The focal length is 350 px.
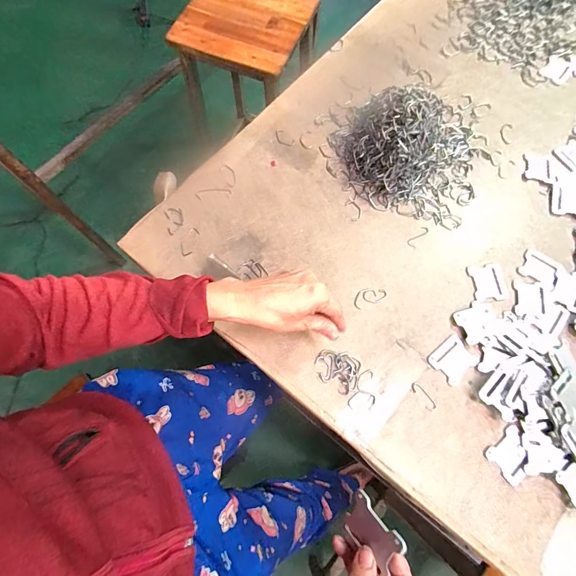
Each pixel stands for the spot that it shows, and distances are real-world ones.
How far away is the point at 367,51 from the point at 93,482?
72.4 cm

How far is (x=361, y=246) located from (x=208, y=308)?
24.7cm

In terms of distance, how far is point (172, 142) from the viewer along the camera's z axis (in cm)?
151.1

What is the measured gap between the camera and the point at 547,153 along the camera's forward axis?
541mm

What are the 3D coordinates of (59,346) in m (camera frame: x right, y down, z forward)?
(-0.212, 0.054, 0.324)

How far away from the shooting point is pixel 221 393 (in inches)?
22.22

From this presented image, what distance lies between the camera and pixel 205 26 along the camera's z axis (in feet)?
2.77

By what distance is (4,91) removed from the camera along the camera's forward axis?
5.711ft

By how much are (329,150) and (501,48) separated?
0.39 meters

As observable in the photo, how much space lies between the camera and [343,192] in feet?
1.68

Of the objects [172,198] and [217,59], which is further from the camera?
[217,59]

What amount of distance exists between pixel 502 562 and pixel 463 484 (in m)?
0.08

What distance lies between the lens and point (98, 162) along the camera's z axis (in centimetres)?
142.2

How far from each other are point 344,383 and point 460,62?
0.58 m

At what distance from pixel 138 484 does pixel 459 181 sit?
569 millimetres

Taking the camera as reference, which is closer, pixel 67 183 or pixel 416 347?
pixel 416 347

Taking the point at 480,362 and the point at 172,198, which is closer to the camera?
the point at 480,362

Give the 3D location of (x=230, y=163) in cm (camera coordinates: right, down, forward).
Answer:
(-8.5, -18.4, 51.6)

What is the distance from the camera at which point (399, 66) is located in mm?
594

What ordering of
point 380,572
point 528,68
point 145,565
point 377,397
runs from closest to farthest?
1. point 380,572
2. point 145,565
3. point 377,397
4. point 528,68

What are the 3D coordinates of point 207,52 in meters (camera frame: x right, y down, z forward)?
(-0.190, -0.559, 0.829)

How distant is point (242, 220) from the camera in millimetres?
493

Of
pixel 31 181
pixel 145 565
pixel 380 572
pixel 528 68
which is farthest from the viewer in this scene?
pixel 31 181
